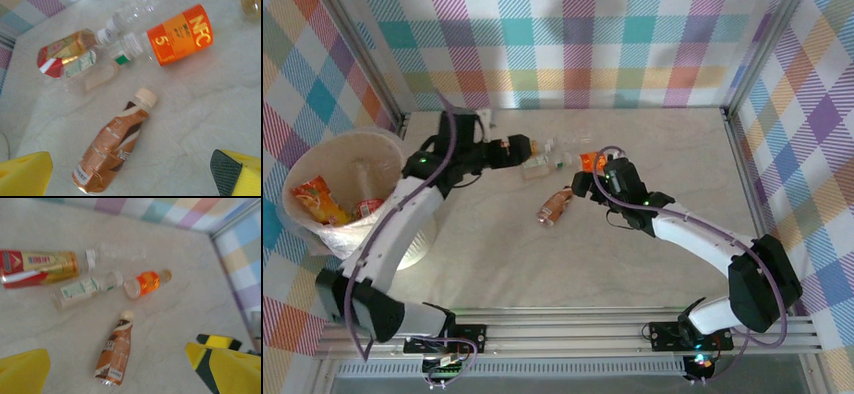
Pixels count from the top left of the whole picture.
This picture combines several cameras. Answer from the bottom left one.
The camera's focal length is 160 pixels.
The axial distance from the jaws to the brown bottle located at (116, 351) is 17cm.
Laterally, the red-gold bottle located at (39, 268) lies away from the gripper tips by 17cm to the left.
With respect to the fingers, the brown bottle located at (116, 351) is located on the left.
